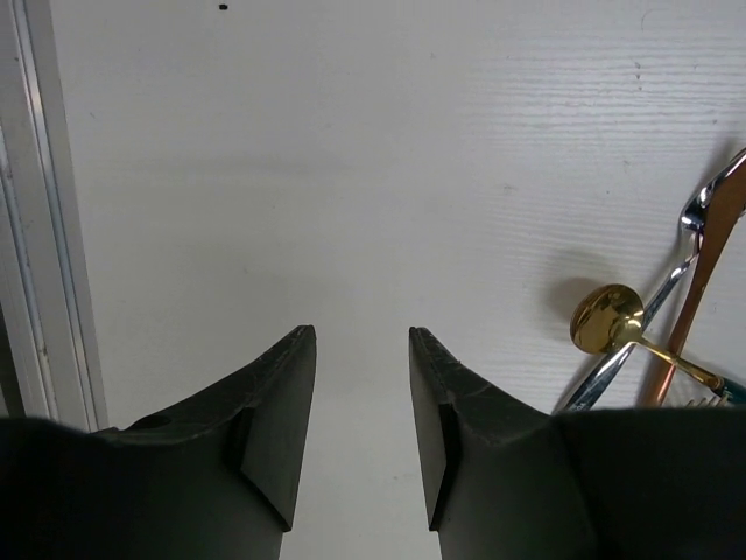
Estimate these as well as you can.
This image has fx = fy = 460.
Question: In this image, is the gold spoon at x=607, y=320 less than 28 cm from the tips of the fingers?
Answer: yes

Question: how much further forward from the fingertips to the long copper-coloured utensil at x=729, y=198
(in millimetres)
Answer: The long copper-coloured utensil at x=729, y=198 lies ahead of the gripper tips, along the gripper axis, by 95 mm.

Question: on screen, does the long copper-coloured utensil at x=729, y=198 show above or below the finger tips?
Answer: In the picture, the long copper-coloured utensil at x=729, y=198 is above the finger tips.

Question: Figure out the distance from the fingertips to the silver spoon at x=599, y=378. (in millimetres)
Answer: The distance from the fingertips to the silver spoon at x=599, y=378 is 180 mm.

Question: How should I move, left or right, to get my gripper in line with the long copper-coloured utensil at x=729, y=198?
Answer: Relative to my fingers, the long copper-coloured utensil at x=729, y=198 is on my right.

